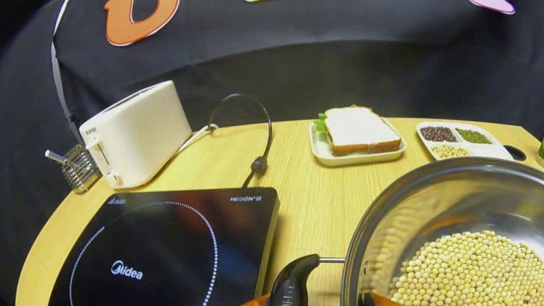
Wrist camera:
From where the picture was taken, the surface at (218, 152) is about 45.2 cm away.
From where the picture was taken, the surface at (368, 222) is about 13.8 cm away.
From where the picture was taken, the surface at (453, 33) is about 39.6 cm away.
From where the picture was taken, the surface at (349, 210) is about 24.8 cm away.
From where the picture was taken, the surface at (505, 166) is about 13.9 cm away.
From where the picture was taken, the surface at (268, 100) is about 59.4 cm away.
